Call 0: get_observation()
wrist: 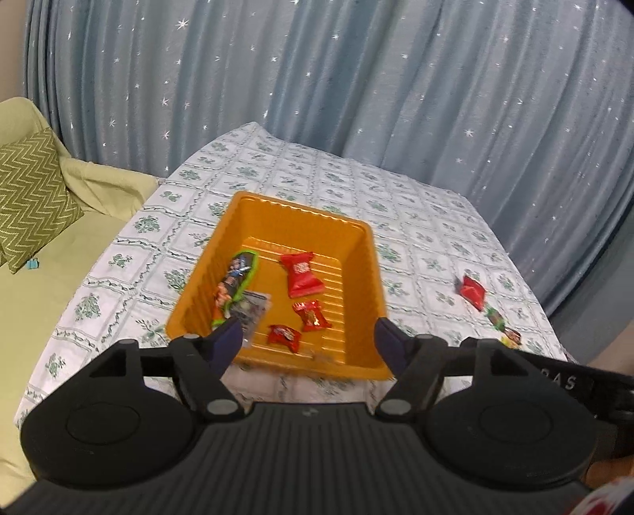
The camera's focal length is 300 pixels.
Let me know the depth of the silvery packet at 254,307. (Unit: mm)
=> About 332 millimeters
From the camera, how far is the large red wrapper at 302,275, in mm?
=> About 393 millimeters
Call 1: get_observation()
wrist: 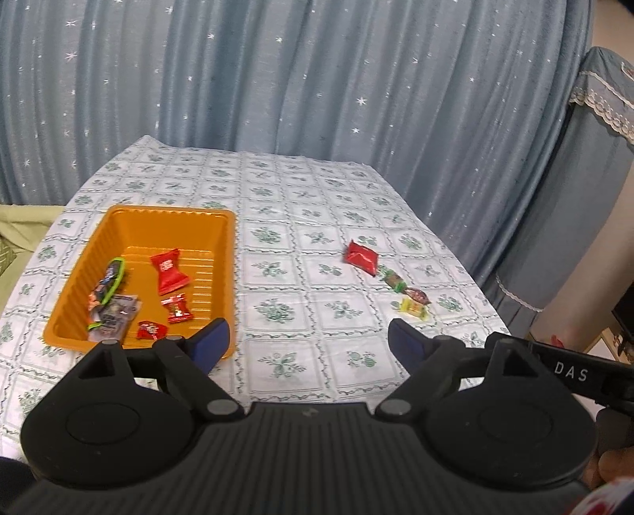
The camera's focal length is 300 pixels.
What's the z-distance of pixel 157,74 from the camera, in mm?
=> About 692 millimeters
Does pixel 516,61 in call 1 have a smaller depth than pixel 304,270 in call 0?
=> No
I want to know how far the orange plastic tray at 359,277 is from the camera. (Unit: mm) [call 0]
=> About 400 millimeters
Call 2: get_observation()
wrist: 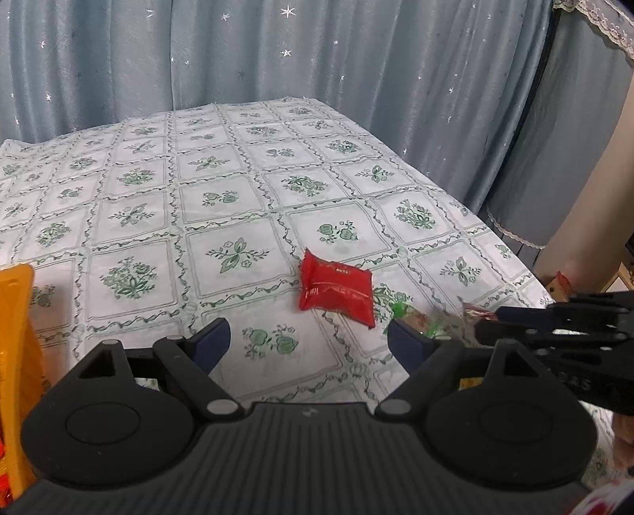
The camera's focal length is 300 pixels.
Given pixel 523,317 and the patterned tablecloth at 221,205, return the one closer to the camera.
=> Pixel 523,317
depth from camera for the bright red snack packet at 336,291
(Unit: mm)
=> About 212 millimeters
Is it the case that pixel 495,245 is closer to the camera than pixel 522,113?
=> Yes
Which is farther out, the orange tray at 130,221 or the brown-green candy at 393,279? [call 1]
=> The brown-green candy
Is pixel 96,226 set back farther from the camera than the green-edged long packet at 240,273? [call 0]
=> Yes
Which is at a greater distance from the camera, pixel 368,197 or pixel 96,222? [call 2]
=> Pixel 368,197
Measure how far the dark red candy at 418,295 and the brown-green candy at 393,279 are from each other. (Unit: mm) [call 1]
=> About 52 millimeters
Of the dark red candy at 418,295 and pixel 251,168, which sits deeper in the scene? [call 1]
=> Pixel 251,168
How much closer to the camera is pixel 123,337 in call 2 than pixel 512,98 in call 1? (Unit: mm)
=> 777 millimeters
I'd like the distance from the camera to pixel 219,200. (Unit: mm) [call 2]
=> About 309 millimeters
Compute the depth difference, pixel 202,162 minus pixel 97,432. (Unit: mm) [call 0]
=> About 570 millimeters
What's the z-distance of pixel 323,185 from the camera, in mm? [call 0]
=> About 676 millimeters
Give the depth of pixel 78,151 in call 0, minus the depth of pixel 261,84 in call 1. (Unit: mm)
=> 133 millimeters
